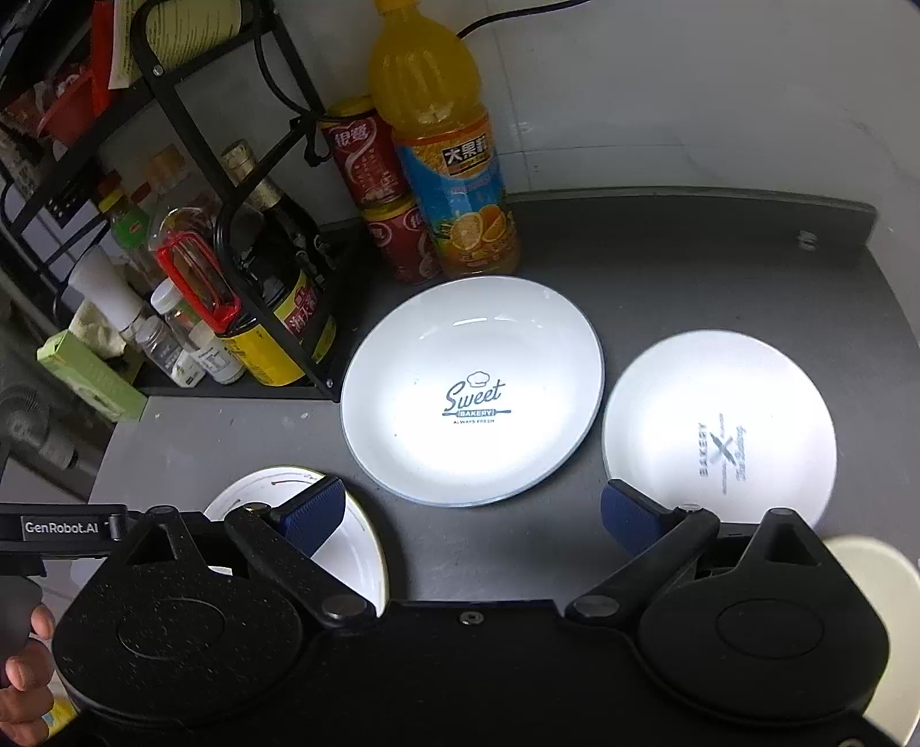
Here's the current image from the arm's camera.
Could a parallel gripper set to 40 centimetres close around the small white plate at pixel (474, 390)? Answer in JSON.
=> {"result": true}
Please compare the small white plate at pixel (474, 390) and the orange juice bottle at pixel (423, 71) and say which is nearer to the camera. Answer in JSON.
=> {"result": "orange juice bottle"}
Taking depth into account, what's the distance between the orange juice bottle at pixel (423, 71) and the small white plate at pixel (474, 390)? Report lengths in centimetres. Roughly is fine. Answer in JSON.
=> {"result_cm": 24}
